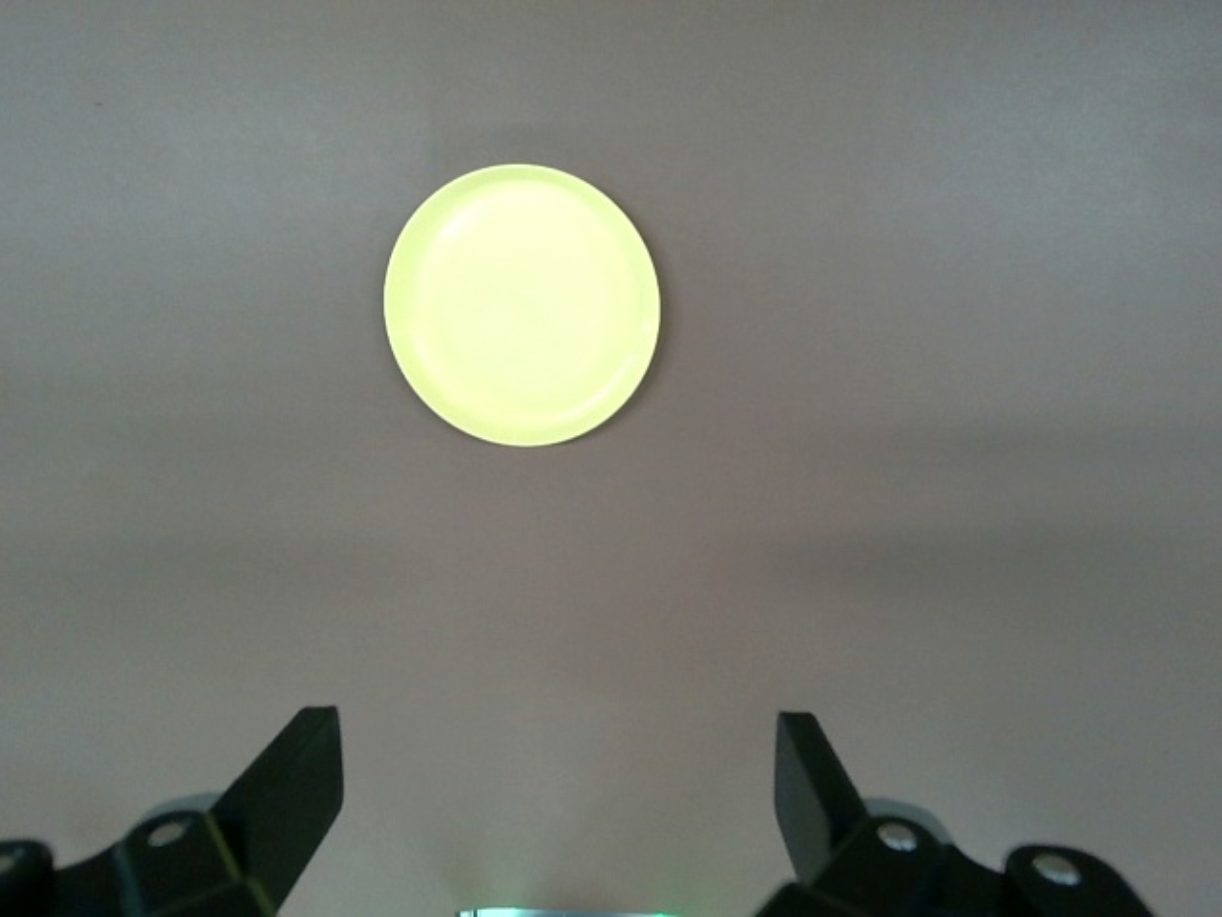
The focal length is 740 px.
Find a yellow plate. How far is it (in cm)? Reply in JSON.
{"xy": [520, 308], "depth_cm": 50.2}
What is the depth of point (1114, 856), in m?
0.584
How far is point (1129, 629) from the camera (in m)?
0.540
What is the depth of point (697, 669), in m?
0.564
